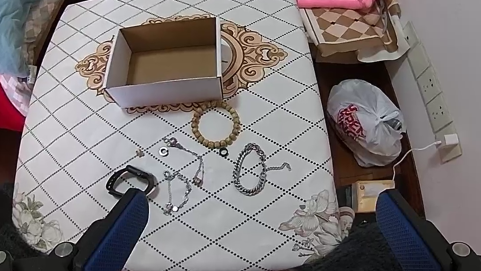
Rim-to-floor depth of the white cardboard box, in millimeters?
69 millimeters

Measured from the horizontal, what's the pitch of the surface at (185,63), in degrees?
1 deg

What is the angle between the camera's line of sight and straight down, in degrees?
20 deg

